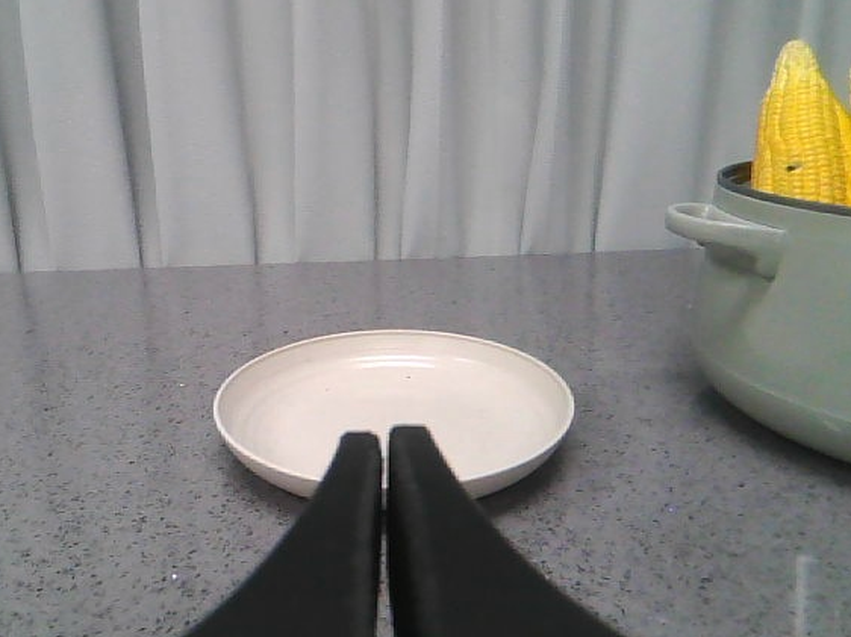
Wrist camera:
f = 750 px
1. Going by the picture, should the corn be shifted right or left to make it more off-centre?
right
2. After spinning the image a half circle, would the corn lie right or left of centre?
left
